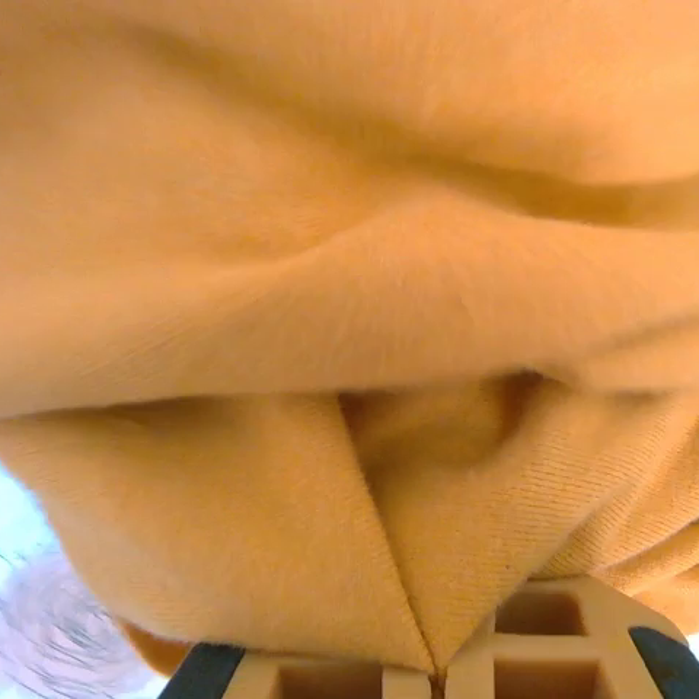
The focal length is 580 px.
How far apart are the jaw tips and the cloth near x=294, y=364? Give it in centimetres. Close to 4.3 cm.
